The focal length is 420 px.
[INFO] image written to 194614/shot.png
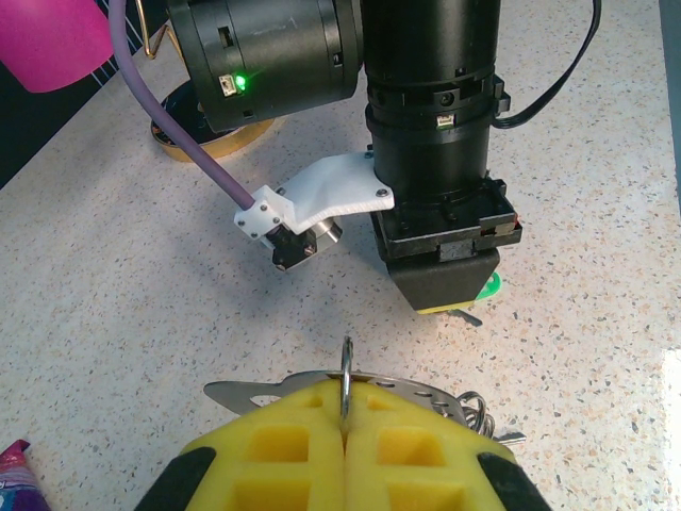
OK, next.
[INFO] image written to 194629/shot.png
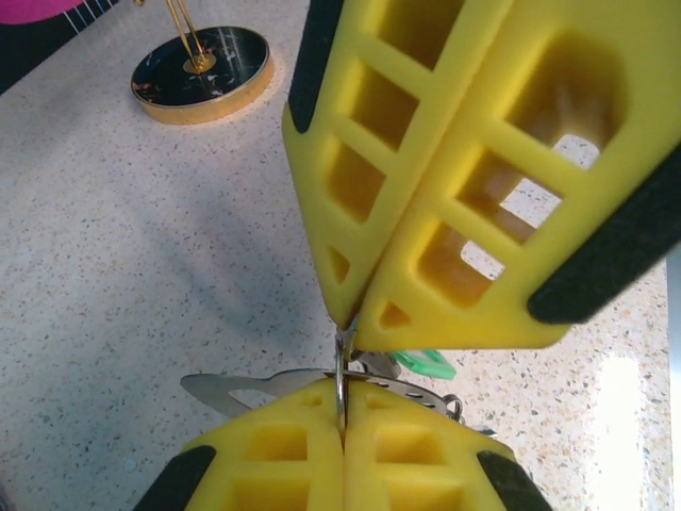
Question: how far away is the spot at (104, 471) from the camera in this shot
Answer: 244mm

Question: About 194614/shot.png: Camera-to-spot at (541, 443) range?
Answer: 228mm

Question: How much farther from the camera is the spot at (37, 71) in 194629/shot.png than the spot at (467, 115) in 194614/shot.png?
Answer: 353mm

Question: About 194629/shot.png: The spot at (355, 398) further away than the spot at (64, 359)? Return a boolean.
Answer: false

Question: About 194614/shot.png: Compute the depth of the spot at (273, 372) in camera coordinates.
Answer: 290mm

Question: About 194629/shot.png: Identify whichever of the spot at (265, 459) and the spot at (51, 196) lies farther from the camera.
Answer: the spot at (51, 196)

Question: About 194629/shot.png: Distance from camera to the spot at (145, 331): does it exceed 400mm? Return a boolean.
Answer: false

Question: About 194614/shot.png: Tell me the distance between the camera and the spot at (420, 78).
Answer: 159mm

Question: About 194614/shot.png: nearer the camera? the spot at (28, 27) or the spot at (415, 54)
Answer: the spot at (415, 54)

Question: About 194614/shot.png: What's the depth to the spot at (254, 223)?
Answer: 203mm

